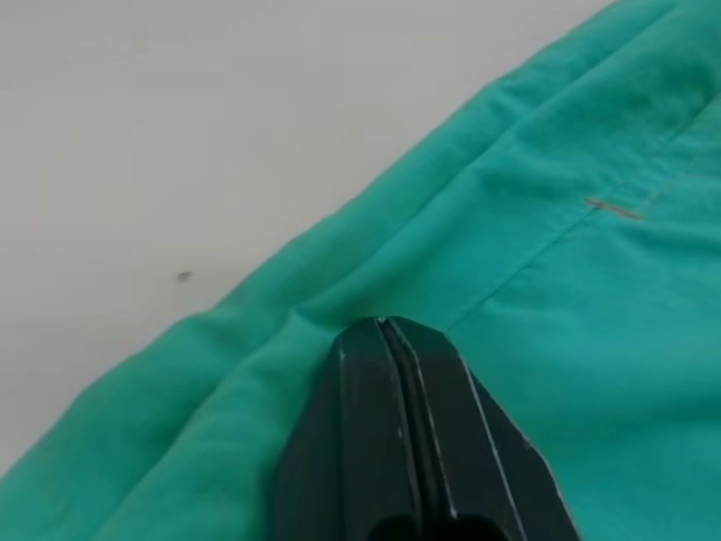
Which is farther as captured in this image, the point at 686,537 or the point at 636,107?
the point at 636,107

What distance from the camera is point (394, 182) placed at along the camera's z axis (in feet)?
0.36

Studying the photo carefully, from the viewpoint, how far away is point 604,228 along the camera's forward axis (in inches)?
4.30

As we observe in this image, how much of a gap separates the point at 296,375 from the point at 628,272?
0.06 meters

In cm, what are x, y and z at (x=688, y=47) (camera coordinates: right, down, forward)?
(7.1, -4.9, 13.2)

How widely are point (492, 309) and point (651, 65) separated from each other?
6.9 cm

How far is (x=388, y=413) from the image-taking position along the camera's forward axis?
0.07 meters

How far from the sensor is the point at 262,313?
9.3 cm

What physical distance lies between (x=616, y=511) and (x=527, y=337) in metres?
0.03

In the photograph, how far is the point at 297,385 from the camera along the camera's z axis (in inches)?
3.30

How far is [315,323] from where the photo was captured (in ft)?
0.31

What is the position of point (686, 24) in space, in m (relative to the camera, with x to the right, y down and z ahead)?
(0.073, -0.055, 0.135)

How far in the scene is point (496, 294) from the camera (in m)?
0.10

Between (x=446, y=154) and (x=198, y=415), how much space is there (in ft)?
0.22

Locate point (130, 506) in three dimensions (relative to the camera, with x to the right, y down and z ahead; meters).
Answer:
(-0.029, 0.030, 0.069)

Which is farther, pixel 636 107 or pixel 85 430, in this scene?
pixel 636 107

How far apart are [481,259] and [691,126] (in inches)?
2.33

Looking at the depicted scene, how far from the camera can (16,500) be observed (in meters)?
0.07

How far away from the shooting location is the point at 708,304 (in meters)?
0.10

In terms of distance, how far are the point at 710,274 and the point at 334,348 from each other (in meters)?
0.07
